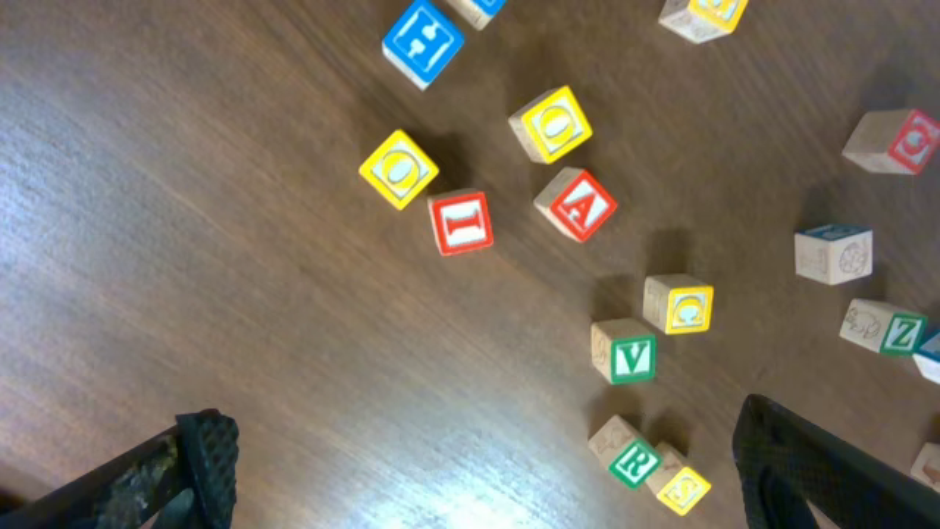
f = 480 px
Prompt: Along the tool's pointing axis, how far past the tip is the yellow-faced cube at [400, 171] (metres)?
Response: 0.174 m

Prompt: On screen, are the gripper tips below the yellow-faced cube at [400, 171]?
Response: yes

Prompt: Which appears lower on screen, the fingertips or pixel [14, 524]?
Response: pixel [14, 524]

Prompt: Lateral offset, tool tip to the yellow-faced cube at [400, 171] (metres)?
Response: left by 0.036 m

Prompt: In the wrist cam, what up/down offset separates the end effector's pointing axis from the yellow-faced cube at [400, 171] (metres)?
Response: up by 0.007 m

